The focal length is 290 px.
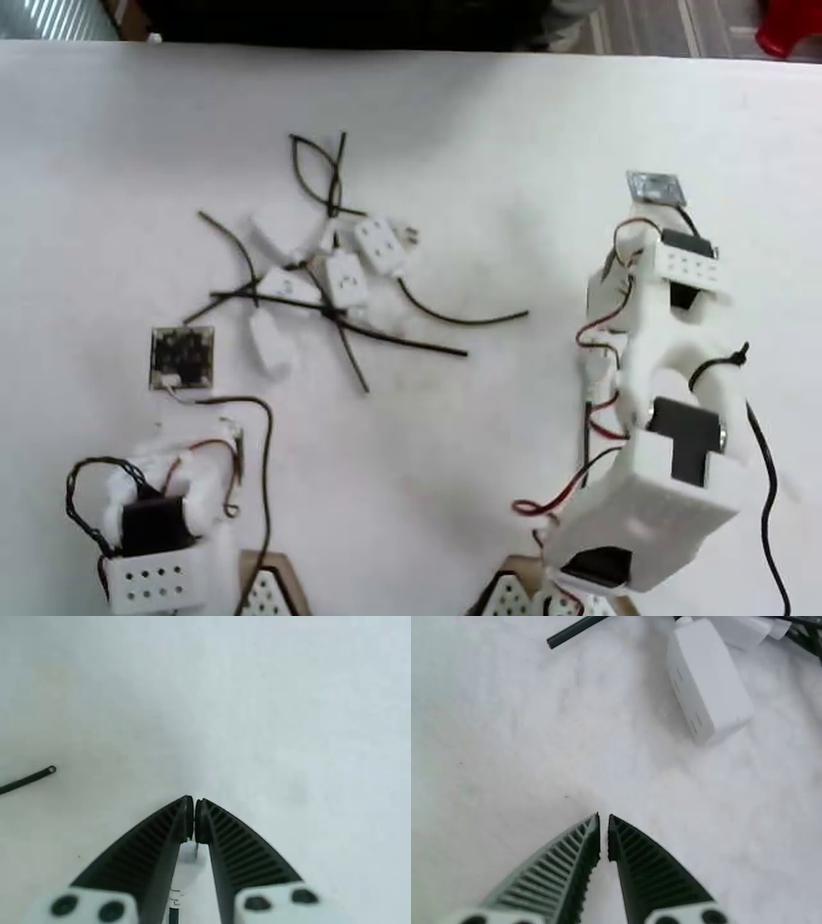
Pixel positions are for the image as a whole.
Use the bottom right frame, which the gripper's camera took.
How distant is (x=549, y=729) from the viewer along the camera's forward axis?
0.158m

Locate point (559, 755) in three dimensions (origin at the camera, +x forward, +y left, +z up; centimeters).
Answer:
(15.7, 2.8, 0.6)

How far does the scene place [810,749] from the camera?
151mm

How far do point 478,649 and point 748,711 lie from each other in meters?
0.142

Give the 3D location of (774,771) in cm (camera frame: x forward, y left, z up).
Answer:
(15.2, -8.4, -0.2)

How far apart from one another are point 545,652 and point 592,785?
0.078 meters

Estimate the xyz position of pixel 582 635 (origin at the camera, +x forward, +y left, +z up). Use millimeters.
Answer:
(161, 16, 73)

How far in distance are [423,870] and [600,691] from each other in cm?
13.5

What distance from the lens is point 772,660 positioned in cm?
15.5

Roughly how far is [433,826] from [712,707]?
0.501ft

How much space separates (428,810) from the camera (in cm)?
15.6

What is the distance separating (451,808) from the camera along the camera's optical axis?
15.6 cm

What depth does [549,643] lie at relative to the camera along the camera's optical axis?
14.8cm

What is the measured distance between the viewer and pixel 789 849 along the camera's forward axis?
14.8cm

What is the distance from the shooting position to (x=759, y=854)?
5.82 inches

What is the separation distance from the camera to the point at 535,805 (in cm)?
15.5

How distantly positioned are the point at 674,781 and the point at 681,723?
3.1 centimetres

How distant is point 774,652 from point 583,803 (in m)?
0.128
